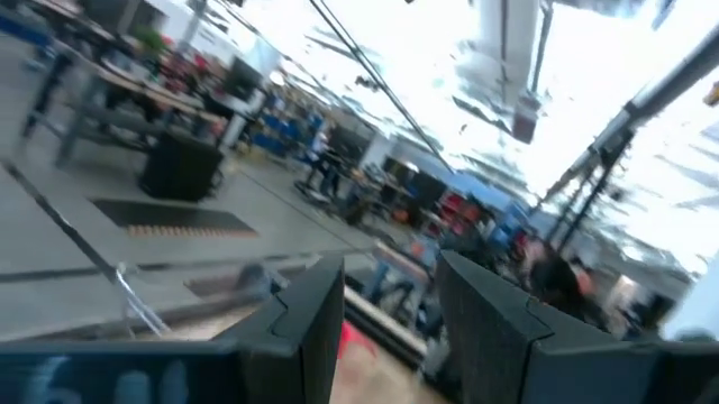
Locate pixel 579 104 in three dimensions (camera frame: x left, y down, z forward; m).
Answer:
(-2.546, -1.179, 4.233)

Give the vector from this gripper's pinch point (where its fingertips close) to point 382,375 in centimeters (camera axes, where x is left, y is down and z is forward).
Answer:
(-2.9, 30.5, 58.1)

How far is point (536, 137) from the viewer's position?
188.45 inches

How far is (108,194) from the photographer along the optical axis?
9.034ft

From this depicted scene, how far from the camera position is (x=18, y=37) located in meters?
3.50

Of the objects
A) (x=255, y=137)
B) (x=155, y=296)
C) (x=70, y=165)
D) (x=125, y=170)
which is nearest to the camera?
(x=155, y=296)

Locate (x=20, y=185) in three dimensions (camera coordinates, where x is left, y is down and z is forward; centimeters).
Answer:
(216.1, -12.4, 227.9)

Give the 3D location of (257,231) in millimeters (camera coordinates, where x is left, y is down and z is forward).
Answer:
(1060, 269, 3700)

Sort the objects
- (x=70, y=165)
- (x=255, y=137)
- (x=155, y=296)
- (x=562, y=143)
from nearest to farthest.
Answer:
(x=155, y=296), (x=70, y=165), (x=562, y=143), (x=255, y=137)

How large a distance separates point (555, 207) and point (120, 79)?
4735mm

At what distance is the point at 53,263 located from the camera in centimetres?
180.5

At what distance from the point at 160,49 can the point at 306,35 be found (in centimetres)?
248.8

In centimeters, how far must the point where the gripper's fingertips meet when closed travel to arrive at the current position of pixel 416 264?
186.0

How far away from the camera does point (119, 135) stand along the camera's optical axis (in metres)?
3.54

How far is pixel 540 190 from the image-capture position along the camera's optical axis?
4.87 metres

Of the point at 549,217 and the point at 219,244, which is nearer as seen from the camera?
the point at 219,244

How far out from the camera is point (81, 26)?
276.4 cm

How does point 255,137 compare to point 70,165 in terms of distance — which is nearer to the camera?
point 70,165

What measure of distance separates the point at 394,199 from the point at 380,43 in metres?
2.19

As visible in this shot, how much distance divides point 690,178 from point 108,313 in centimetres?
548.7

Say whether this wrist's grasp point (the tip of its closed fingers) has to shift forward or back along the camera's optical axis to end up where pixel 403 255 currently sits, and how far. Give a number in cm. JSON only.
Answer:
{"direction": "forward", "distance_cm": 187.1}

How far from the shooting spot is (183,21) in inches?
144.03

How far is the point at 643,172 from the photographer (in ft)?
14.34

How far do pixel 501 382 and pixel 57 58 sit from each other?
3751mm

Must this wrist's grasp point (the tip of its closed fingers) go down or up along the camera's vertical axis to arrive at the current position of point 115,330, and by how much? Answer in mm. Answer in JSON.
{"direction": "down", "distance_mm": 132}

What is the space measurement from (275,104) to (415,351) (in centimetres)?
501.0

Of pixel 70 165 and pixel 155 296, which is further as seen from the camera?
pixel 70 165
